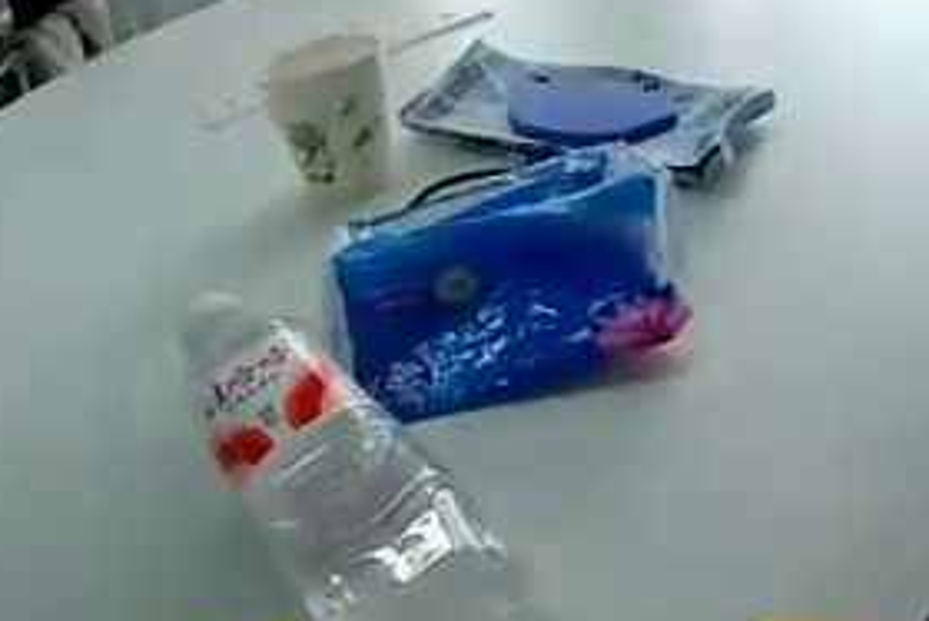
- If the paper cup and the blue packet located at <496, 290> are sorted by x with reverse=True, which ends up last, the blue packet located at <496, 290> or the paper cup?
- The paper cup.
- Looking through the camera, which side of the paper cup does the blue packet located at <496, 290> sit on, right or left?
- Right.
